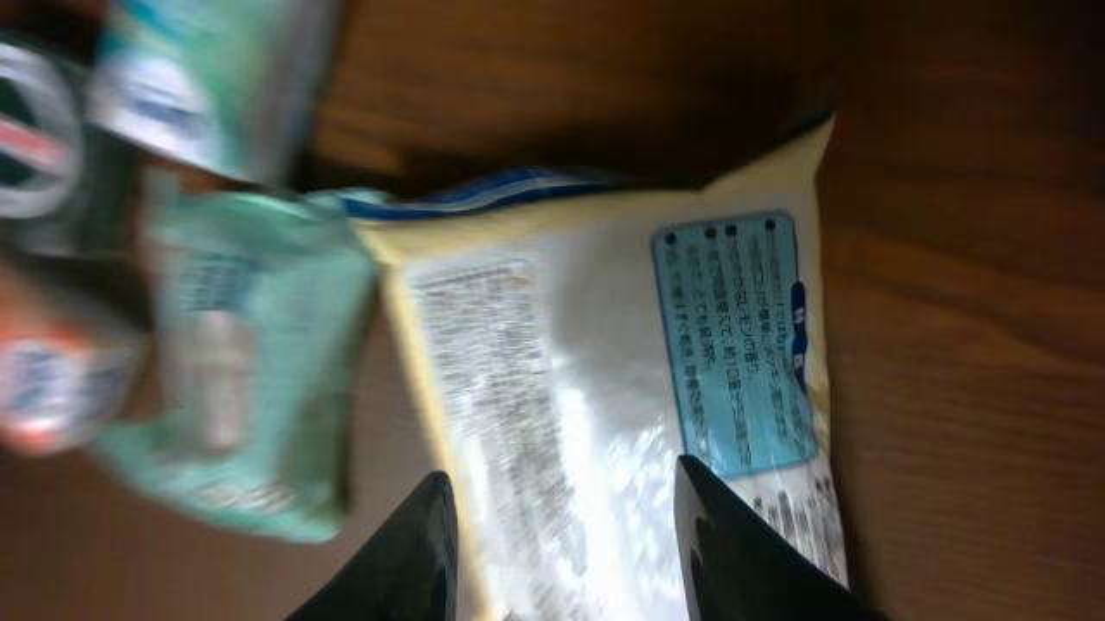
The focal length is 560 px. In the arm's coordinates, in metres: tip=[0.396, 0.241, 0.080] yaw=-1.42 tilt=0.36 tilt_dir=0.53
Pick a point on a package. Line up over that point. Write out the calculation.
Package: pixel (608, 313)
Going straight down, the gripper lands at: (572, 432)
Offset right in the picture ≈ 0.009 m
Offset up in the picture ≈ 0.030 m
Picture right, in the arm's axes = (cos(yaw), sin(yaw)) = (cos(-1.42), sin(-1.42)) = (0.150, -0.989)
Picture up, in the arm's axes = (-sin(yaw), cos(yaw)) = (0.989, 0.150)
Move = offset right · picture right + offset up · picture up = 0.009 · (0.150, -0.989) + 0.030 · (0.989, 0.150) = (0.031, -0.004) m
Target = tip + move = (0.396, 0.241) + (0.031, -0.004) = (0.427, 0.237) m
Length of the move = √(0.031² + (-0.004)²) = 0.031 m
Lined up before the move (within 0.02 m)? 0.031 ≥ 0.02, so no
